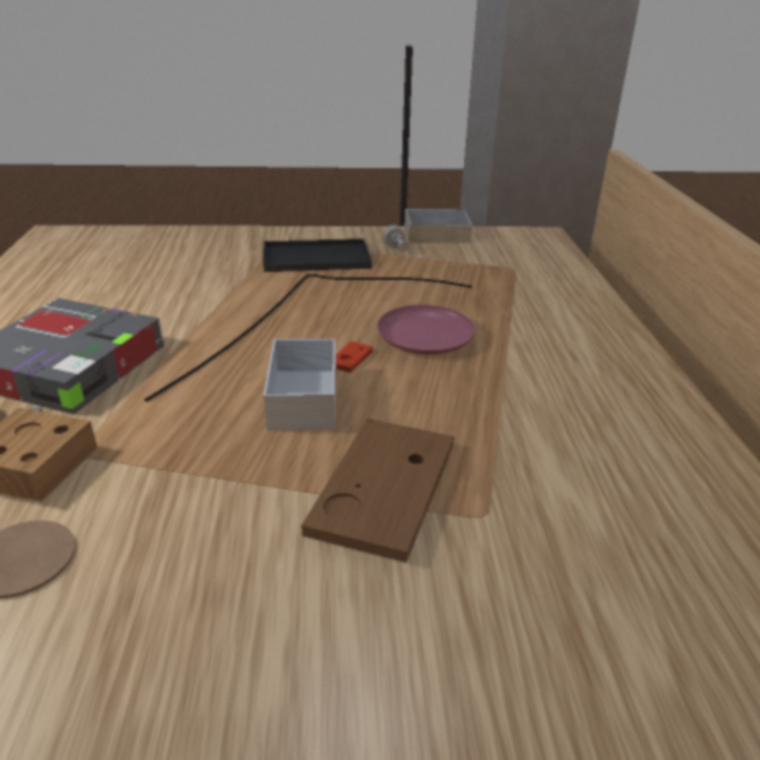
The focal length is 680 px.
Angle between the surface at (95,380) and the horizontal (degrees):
90°
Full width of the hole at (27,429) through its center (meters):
0.025 m
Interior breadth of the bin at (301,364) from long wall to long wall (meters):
0.071 m
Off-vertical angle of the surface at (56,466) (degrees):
1°
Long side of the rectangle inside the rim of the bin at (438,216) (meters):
0.110 m
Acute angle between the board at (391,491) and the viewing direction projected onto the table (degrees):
18°
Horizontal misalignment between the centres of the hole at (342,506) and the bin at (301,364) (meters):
0.206 m
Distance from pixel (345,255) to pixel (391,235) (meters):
0.095 m
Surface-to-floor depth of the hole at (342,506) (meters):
0.004 m
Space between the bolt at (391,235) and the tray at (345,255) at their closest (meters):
0.033 m
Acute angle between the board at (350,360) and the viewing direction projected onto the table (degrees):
25°
